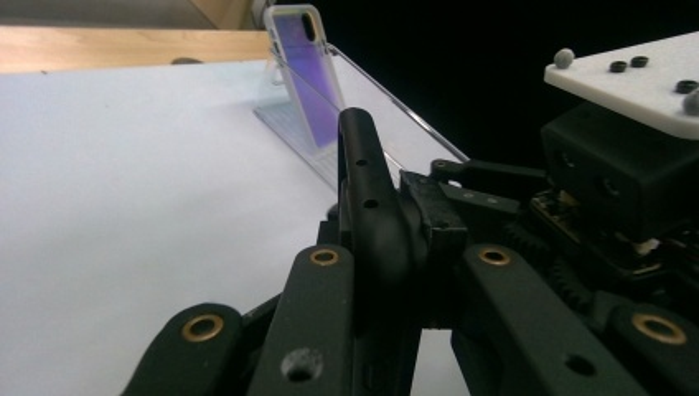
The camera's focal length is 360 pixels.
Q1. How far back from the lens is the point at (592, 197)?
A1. It's roughly 4.9 in from the lens.

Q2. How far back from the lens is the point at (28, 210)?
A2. It's roughly 8.7 in from the lens.

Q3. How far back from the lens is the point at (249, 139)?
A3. It's roughly 13.9 in from the lens.

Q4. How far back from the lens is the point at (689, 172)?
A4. It's roughly 3.9 in from the lens.

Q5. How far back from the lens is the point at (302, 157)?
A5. It's roughly 14.5 in from the lens.

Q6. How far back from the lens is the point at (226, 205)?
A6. It's roughly 11.4 in from the lens.

